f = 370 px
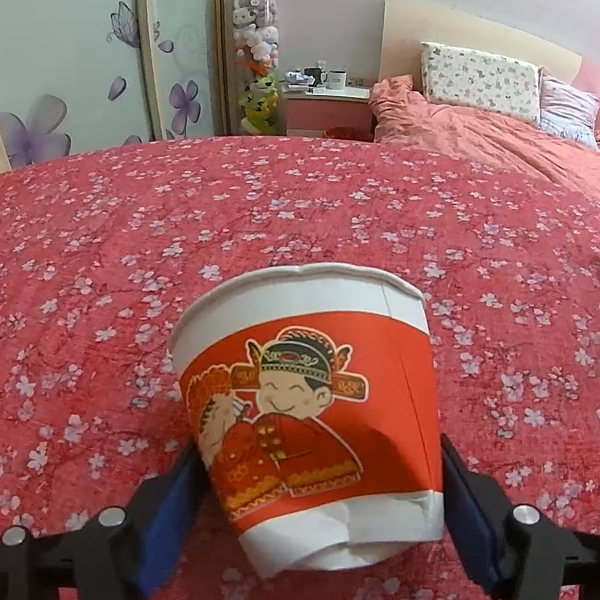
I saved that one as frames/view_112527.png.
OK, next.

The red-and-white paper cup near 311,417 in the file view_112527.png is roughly 0.07 m across.
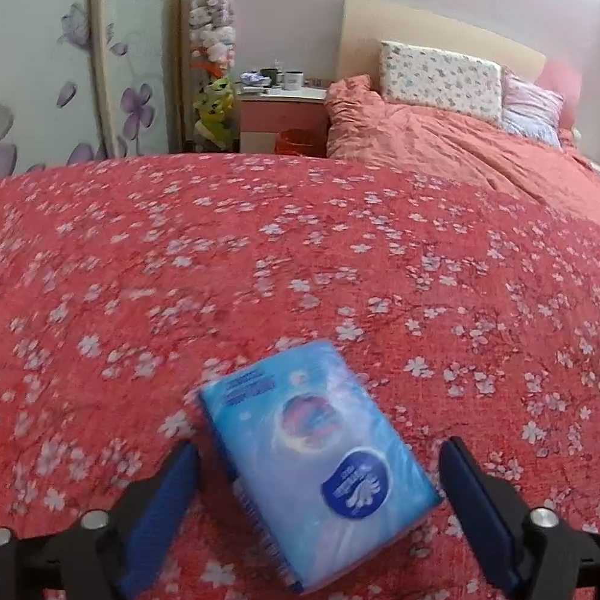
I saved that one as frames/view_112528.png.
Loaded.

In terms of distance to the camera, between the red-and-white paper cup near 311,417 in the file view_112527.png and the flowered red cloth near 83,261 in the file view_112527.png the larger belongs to the flowered red cloth.
